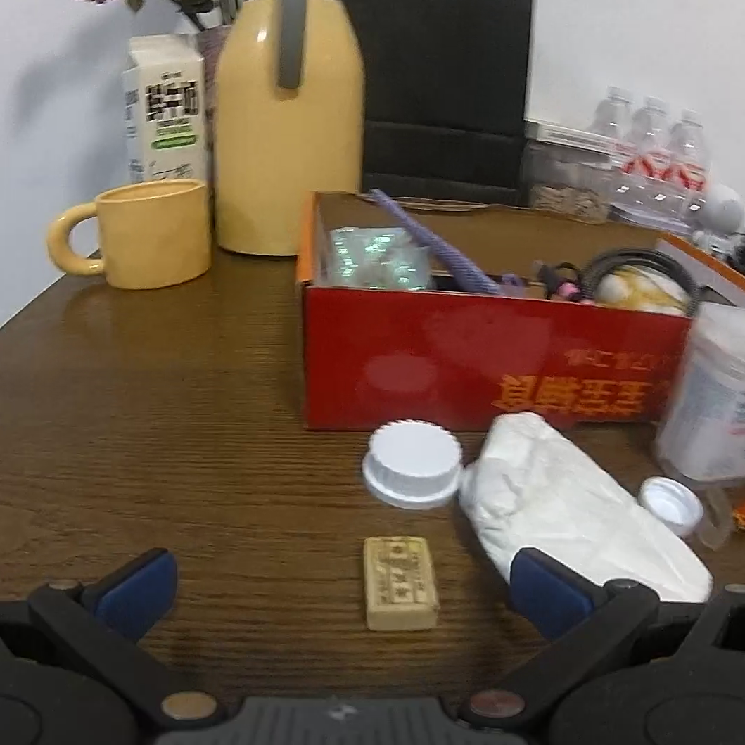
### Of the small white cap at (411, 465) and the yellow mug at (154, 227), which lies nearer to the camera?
The small white cap is closest.

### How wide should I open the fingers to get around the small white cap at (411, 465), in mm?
About 39 millimeters, judging by the image.

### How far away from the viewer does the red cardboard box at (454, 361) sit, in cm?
Somewhere near 21.9 centimeters.

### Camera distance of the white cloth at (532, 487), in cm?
Close to 18.5 centimeters.

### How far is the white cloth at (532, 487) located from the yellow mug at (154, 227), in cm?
Best guess: 33.2 centimeters.

